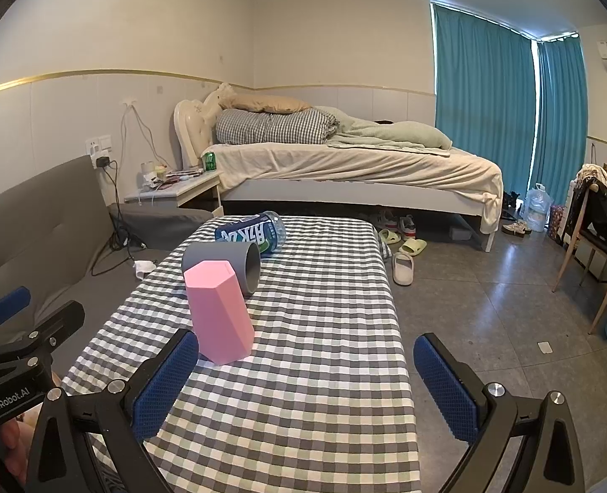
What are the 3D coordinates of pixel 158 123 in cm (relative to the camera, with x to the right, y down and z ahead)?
(-90.2, -77.7, 130.7)

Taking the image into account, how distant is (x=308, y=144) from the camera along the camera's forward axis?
1524 millimetres

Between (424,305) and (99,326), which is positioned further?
(424,305)

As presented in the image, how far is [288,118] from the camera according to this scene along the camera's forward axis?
5.296ft

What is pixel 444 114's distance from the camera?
2.403m

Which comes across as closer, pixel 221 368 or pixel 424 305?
pixel 221 368

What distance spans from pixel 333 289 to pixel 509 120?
3528 millimetres

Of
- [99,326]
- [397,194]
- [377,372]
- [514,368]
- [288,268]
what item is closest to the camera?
[377,372]

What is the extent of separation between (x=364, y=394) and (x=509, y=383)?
882 millimetres

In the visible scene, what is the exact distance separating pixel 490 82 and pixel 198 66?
317.8cm

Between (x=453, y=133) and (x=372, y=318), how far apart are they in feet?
10.169

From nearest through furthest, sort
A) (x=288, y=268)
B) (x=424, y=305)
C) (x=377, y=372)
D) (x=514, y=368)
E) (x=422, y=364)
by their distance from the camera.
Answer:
(x=422, y=364), (x=377, y=372), (x=288, y=268), (x=514, y=368), (x=424, y=305)

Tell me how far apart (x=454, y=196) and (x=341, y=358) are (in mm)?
1470

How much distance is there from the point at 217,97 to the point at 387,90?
72.23 inches

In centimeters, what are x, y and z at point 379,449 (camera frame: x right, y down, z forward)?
(6.2, 16.5, 15.6)

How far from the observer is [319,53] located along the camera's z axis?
2.352m

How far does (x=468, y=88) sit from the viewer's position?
2183 mm

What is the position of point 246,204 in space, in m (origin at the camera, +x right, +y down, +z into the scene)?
(-0.402, -0.298, 1.798)

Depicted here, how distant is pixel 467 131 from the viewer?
2418 millimetres

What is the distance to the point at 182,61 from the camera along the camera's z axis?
1366mm

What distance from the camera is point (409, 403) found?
194 mm

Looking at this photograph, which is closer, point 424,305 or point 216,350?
point 216,350

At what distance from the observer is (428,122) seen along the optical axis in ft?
8.165
